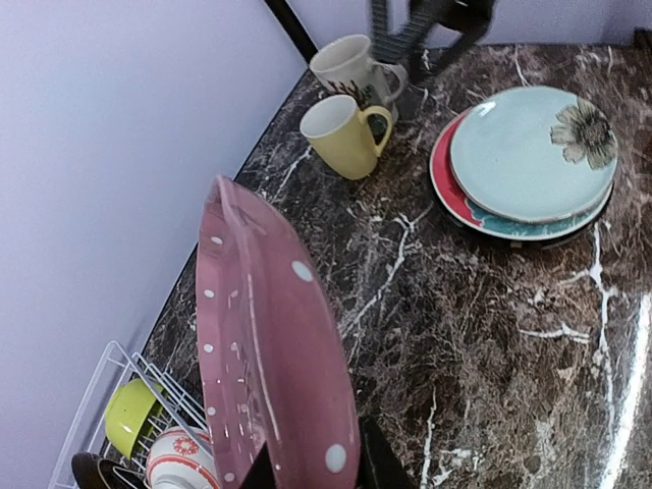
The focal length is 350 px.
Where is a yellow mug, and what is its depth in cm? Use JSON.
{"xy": [341, 136], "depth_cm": 40.8}
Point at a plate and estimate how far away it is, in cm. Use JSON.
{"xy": [271, 346], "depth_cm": 6.7}
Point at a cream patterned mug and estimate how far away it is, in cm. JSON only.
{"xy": [350, 69], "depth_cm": 41.3}
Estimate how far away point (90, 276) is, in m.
0.48
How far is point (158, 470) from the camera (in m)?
0.26
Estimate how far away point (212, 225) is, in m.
0.17
